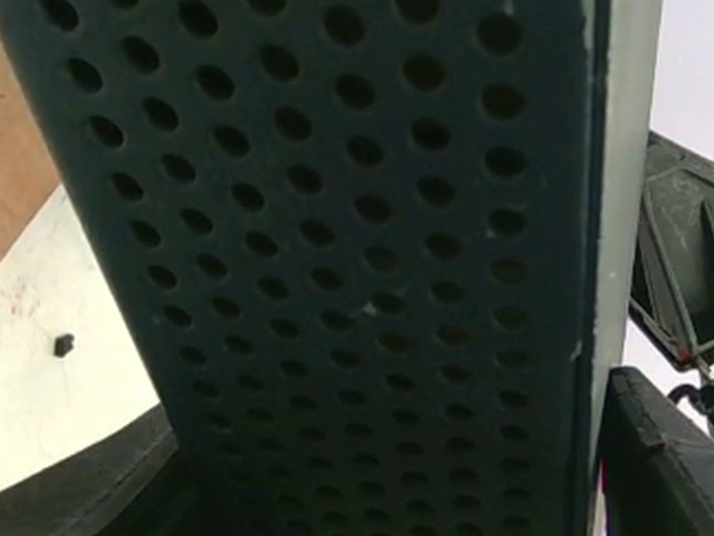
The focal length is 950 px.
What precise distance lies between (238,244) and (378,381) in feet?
0.06

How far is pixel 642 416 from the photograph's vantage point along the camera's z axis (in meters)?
0.11

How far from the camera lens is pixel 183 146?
0.259 feet

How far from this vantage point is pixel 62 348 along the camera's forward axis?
643mm

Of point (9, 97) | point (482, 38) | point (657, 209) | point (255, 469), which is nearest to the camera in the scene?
point (482, 38)

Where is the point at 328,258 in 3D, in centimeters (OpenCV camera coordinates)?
(-0.2, -0.1, 8.3)

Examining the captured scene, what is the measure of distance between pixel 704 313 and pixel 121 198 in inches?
11.80

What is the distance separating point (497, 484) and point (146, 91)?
0.05 metres

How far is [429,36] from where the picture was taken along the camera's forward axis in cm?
6.7

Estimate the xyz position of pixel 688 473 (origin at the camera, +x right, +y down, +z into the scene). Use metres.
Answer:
(0.034, 0.021, 0.094)

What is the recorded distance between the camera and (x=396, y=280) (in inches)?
3.24

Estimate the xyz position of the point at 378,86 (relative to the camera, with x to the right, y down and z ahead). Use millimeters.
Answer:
(2, -13, 70)

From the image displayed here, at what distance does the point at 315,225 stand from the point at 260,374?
21mm

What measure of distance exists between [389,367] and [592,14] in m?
0.04

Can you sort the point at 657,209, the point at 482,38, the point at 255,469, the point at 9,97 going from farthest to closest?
the point at 9,97, the point at 657,209, the point at 255,469, the point at 482,38

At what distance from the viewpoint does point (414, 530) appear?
0.11 meters

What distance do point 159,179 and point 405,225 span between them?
21mm

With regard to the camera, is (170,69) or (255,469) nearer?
(170,69)

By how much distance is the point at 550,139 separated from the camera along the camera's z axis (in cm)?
6.9

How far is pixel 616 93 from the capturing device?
0.07 meters

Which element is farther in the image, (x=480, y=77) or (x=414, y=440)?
(x=414, y=440)

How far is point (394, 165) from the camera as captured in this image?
0.07 metres

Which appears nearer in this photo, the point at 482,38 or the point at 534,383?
the point at 482,38
